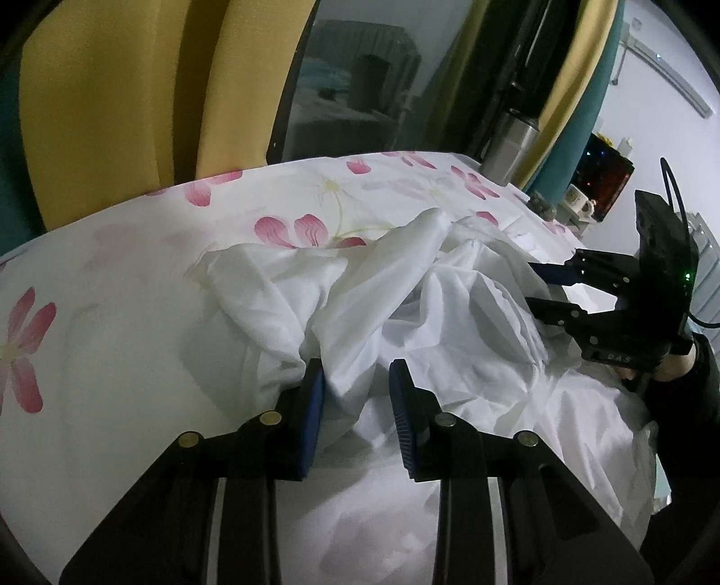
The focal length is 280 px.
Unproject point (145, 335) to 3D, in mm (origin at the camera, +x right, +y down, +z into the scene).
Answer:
(-115, 22, 117)

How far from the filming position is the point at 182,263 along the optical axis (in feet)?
0.536

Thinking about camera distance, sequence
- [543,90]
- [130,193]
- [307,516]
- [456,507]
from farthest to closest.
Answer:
[543,90] → [130,193] → [307,516] → [456,507]

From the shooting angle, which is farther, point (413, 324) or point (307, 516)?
point (413, 324)

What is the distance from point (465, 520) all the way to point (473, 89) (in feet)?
3.603

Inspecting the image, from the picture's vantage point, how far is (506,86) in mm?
617

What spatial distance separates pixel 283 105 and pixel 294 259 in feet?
0.890

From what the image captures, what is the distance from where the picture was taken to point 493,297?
5.82 inches

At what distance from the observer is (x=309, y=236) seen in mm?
217

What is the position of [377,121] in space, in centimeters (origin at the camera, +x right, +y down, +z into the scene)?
(5.6, -48.4, 66.8)

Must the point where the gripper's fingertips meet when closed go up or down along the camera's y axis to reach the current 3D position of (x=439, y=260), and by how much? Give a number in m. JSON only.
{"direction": "up", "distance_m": 0.054}

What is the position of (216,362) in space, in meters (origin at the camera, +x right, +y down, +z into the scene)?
(-0.070, 0.034, 0.122)

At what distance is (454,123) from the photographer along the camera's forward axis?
0.848 meters

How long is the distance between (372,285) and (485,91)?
38.69 inches

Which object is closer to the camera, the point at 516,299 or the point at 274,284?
the point at 274,284

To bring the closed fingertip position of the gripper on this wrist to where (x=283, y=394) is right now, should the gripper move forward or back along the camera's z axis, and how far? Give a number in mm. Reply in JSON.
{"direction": "back", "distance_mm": 37}

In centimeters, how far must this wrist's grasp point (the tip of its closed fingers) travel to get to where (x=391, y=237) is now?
6.8

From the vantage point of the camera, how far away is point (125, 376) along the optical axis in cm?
9.8

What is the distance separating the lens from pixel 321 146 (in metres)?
0.512

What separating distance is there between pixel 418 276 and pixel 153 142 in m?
0.238

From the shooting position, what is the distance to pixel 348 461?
0.350 feet

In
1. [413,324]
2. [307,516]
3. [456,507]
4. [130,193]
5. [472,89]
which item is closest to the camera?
[456,507]

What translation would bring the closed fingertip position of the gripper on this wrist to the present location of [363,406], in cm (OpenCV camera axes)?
(0.3, 1.6, -1.0)

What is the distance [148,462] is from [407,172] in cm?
42.0

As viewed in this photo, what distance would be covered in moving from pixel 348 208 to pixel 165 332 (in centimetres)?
19.7

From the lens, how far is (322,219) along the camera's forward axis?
236 millimetres

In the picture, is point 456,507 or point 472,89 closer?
point 456,507
